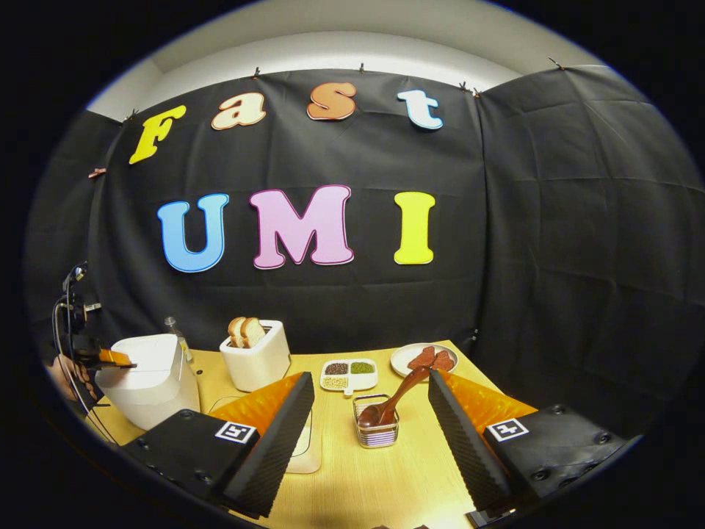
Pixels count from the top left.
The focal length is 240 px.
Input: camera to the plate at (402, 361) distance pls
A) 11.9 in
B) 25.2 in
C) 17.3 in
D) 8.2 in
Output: B
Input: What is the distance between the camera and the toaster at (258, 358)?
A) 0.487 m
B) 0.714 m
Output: A
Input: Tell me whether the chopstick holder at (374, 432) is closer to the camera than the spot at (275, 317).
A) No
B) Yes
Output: B
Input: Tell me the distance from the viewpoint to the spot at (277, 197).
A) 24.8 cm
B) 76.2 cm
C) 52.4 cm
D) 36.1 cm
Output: B
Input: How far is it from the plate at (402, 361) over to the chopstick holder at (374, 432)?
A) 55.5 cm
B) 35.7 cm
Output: B
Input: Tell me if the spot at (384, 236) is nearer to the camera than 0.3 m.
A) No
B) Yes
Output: A
